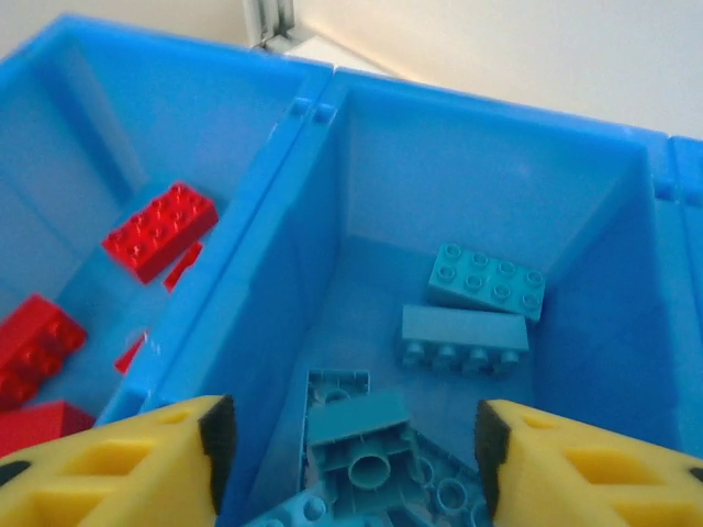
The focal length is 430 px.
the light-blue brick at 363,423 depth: 0.132 metres.
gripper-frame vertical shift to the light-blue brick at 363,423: Down by 0.031 metres.
